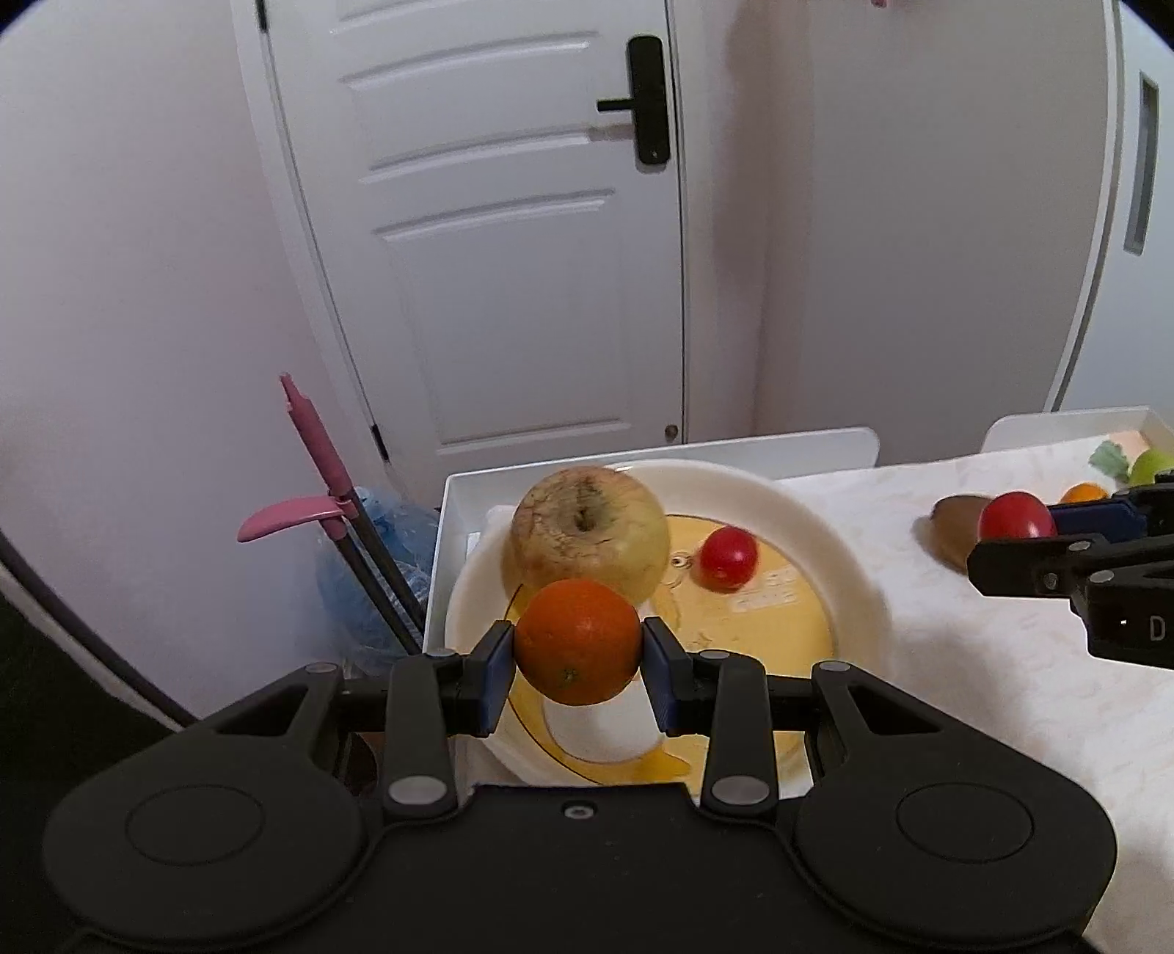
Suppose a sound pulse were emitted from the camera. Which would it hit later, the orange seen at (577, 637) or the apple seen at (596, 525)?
the apple

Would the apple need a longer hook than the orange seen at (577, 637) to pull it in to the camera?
yes

